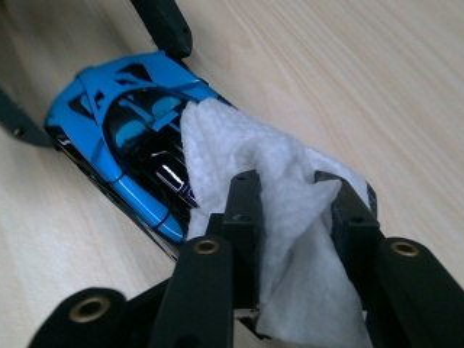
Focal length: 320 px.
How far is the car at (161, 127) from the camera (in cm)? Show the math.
Real span: about 6.4 cm
Endpoints: (103, 190), (205, 81)
Span in pixels = sqrt((205 - 103)^2 + (190 - 81)^2) = 149 px
Depth = focal length * real span / span in pixels = 320 * 6.4 / 149 = 13.7 cm
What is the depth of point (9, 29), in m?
0.167
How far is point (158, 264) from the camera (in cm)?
12.6
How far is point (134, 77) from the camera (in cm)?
13.9
